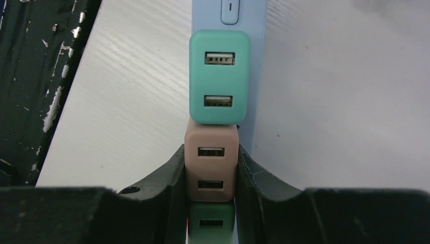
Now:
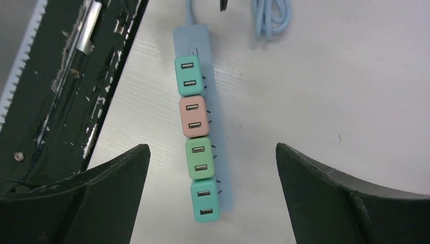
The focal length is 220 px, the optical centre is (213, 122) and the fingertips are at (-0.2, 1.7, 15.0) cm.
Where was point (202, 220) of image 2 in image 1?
out of view
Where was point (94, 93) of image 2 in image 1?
[55, 36]
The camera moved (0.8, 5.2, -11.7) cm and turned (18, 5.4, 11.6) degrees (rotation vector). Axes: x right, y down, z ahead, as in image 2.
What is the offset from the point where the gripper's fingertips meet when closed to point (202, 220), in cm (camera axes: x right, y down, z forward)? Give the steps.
In image 1: out of view, so can't triangulate
Depth ≈ 21.4 cm
Right of the camera = (x - centre x) × depth / focal length = (202 - 213) × 21.4 / 220 = -1.1 cm
Down from the camera = (y - centre y) × depth / focal length = (220 - 122) × 21.4 / 220 = 9.5 cm
Offset = (right, down, depth) - fingertips = (-1.1, 9.5, 21.4) - (-0.2, 1.7, 15.0) = (-0.9, 7.8, 6.4) cm
Would the fingertips close on that exact spot? no
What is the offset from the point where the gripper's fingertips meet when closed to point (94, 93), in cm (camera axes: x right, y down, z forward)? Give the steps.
In image 1: (55, 36)
Lens distortion: small
Corrected for the turn = (55, 36) rotated by (-18, -5.4, -11.6) degrees = (22, 141)
Shift in x = 22 - 94 = -72 px
Pixels from centre = 22 - 213 = -191 px
Depth = (focal length × move right - pixels from centre × move ahead) / shift = (220 × 0.8 - (-191) × (-11.7)) / (-72) = (176 - 2234.7) / (-72) = -2058.7 / (-72) = 28.6 cm
Right of the camera ≈ -15.7 cm
Down from the camera ≈ -3.8 cm
Offset = (right, down, depth) - fingertips = (-15.7, -3.8, 28.6) - (-0.2, 1.7, 15.0) = (-15.5, -5.5, 13.6) cm
Would the fingertips close on that exact spot? no
